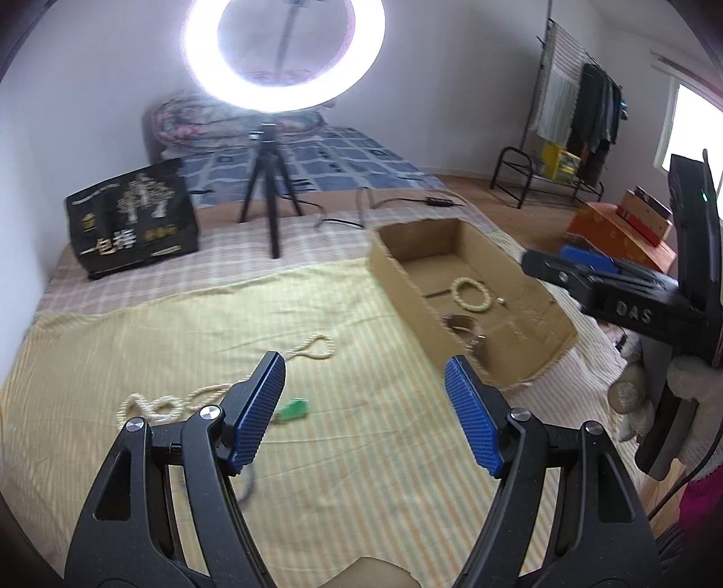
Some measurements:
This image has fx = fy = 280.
Kindly provide the distance between the spot at (358, 316) and the spot at (462, 378). [millimetres] Roughly is fine. Number only. 233
How far does the camera sit from the spot at (237, 62) (millimetres)? Roughly is fine. Number only. 249
The spot at (139, 257) and the spot at (512, 129): how much farther off is the second one (millimetres)? Roughly is fine. Number only. 1433
The spot at (462, 378) and the spot at (358, 316): which of them is farther from the lens? spot at (358, 316)
Estimate the extra distance from the camera to the spot at (423, 98) compared with the spot at (384, 416). [millimetres] Roughly is fine. Number only. 1232
How far is the spot at (237, 62) located from the spot at (512, 129) (millimetres)? Roughly is fine. Number only. 2272
